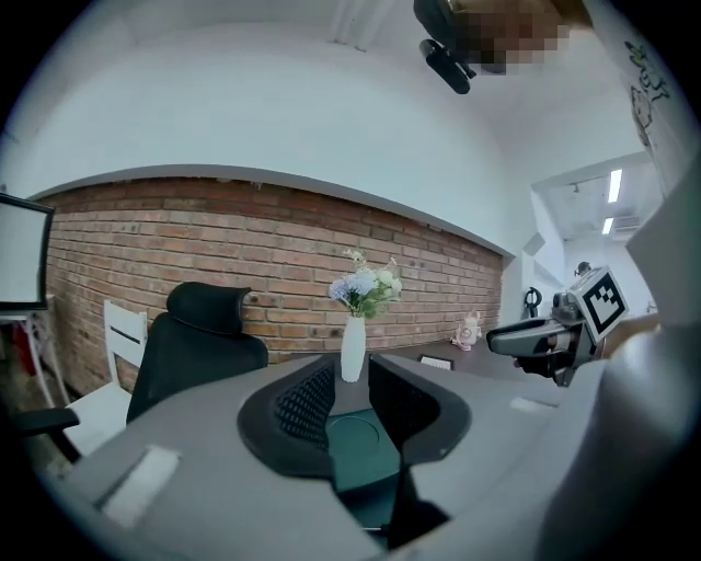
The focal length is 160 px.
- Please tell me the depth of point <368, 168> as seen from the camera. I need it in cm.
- The depth is 59.6 cm.
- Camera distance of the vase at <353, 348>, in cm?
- 47.3 cm, roughly.
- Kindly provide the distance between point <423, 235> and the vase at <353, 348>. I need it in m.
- Estimated: 0.708 m.
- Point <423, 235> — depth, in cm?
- Point <423, 235> sits about 85.9 cm away.
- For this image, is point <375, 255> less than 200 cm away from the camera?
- yes
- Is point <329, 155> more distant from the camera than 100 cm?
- no
